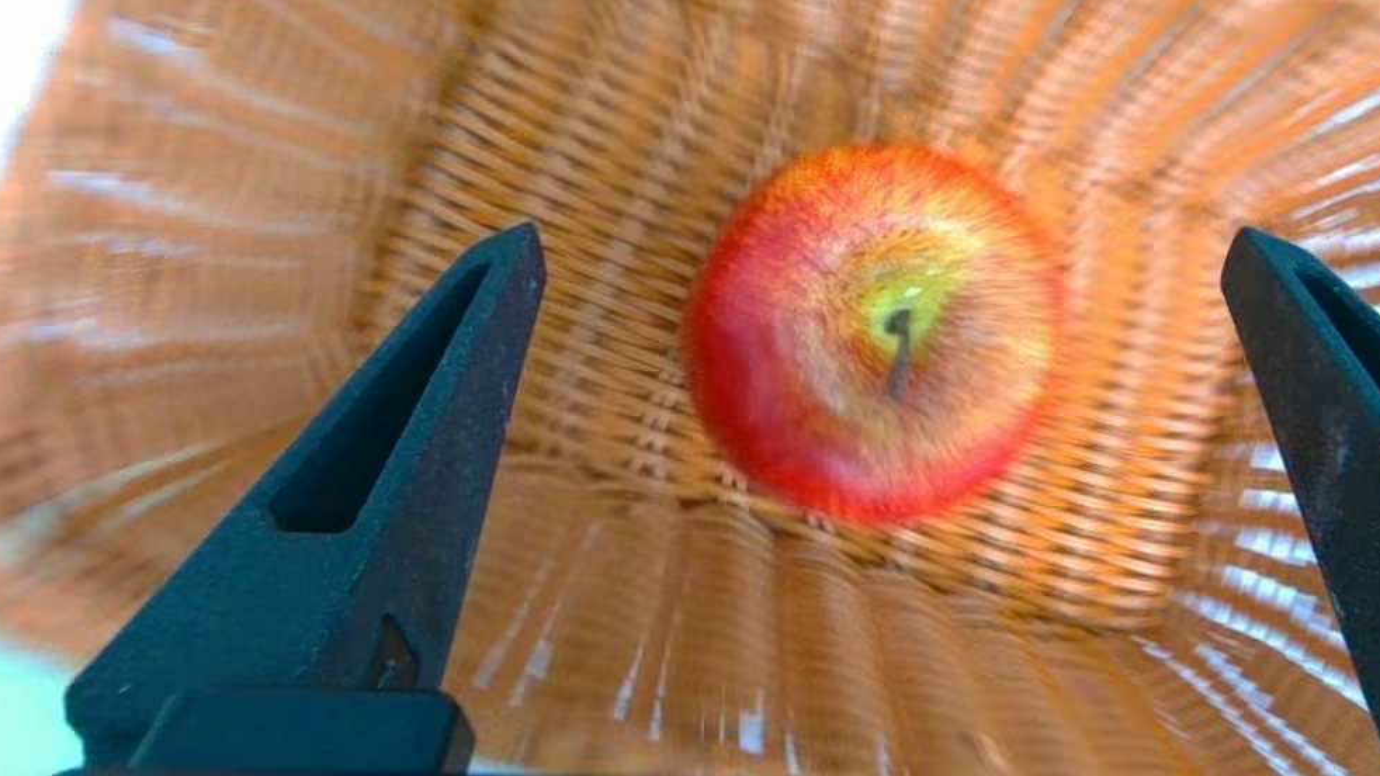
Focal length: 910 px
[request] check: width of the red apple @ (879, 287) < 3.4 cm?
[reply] nope
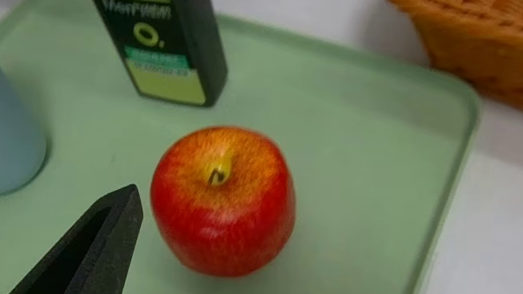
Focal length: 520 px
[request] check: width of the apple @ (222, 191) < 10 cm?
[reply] yep
